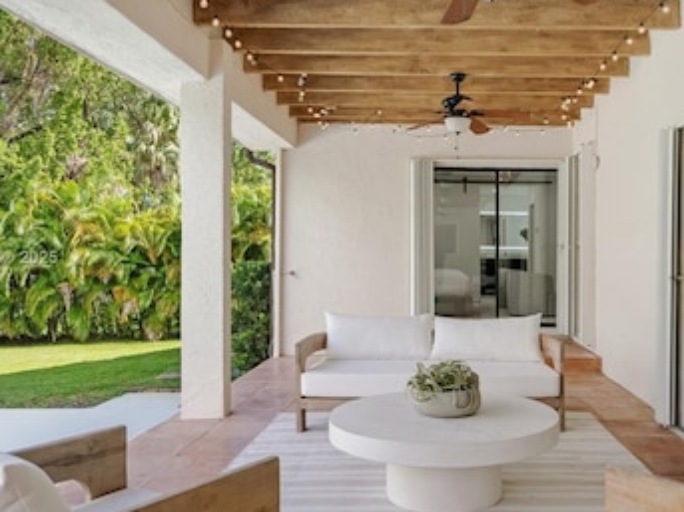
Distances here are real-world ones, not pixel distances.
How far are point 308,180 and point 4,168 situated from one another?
17.4 feet

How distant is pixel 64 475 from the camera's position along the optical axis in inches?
87.6

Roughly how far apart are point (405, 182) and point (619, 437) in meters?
4.59

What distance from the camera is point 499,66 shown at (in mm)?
5551

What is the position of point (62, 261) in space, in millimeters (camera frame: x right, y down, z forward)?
(-3541, 81, 8538)

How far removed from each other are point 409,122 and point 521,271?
2.54 meters

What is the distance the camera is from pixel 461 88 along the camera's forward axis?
6384 millimetres

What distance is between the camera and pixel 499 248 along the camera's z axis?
8084 mm

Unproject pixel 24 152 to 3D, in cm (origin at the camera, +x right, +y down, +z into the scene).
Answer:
(-523, -175, 1120)

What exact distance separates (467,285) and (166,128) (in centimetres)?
704

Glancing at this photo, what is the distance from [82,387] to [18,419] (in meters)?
1.18

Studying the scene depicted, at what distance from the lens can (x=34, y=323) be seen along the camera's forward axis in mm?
8440

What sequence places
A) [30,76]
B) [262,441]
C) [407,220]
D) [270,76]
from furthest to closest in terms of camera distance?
1. [30,76]
2. [407,220]
3. [270,76]
4. [262,441]

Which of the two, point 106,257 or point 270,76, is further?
point 106,257

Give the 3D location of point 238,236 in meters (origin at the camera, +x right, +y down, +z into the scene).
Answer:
(-1.41, -0.28, 8.89)

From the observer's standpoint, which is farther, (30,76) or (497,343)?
(30,76)

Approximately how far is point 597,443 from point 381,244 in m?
4.41

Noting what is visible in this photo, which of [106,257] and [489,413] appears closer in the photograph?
[489,413]

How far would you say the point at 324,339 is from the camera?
4.93m

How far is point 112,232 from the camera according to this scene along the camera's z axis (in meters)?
8.72

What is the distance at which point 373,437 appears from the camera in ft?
9.32

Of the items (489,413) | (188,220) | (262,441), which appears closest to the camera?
(489,413)

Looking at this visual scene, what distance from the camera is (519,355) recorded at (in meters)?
4.53
